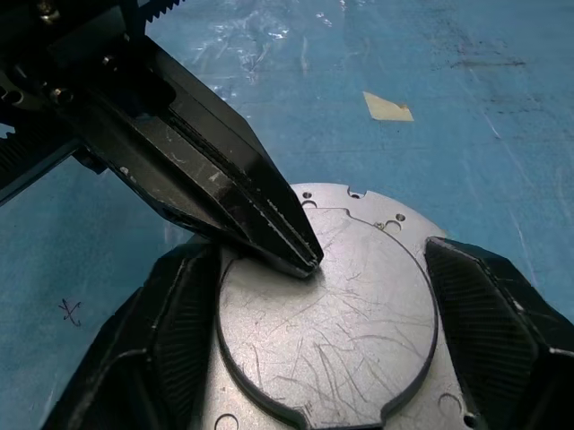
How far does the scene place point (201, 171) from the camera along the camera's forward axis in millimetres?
77

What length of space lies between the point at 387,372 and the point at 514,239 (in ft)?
0.391

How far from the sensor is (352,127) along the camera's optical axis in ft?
0.653

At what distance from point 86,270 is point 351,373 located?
0.384 feet

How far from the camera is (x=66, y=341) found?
4.95 inches

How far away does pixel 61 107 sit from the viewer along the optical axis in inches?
3.10

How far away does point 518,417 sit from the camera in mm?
62

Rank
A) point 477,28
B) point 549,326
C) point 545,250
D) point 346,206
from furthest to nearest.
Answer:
point 477,28
point 545,250
point 346,206
point 549,326

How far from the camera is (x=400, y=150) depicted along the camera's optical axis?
7.44 inches

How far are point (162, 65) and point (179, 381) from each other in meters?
0.072

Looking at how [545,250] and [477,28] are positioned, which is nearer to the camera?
[545,250]

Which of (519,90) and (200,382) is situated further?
(519,90)

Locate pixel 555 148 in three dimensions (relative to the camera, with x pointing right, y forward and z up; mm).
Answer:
(152, 195, 39)

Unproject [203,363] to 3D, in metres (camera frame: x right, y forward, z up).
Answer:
(-0.018, 0.078, -0.032)

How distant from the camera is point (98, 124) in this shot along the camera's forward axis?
8.0cm

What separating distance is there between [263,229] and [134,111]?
4.1 centimetres

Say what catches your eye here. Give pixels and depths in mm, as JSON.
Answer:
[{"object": "lid", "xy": [327, 310], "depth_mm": 83}]

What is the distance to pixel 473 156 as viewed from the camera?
0.618 feet
